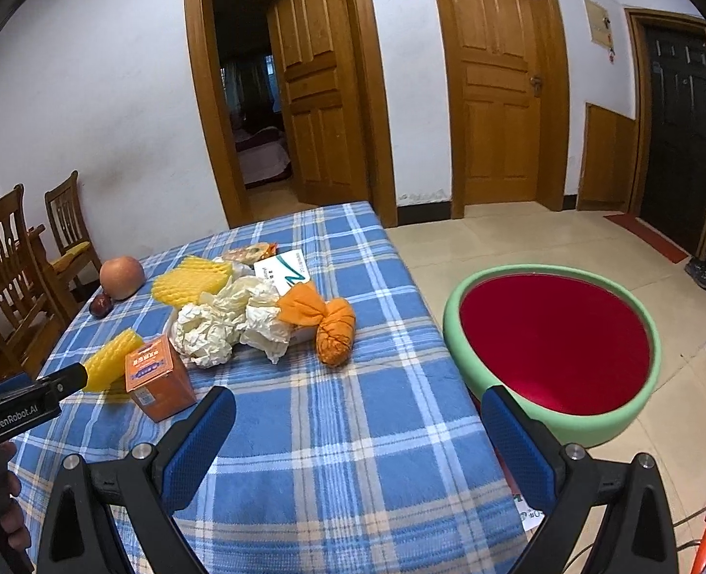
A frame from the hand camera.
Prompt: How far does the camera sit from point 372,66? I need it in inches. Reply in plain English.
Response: Point 372,66 has a depth from the camera of 48.3 inches.

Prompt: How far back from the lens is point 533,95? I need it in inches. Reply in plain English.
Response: The camera is separated from point 533,95 by 59.7 inches.

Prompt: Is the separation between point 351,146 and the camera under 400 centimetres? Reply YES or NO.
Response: YES.

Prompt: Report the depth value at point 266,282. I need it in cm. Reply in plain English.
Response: In this image, the depth of point 266,282 is roughly 22.8 centimetres.

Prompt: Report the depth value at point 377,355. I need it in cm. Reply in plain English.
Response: Measured from the camera, point 377,355 is 22.4 centimetres away.

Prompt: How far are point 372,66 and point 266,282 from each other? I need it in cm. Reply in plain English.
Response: The distance from point 372,66 to point 266,282 is 152.1 centimetres.

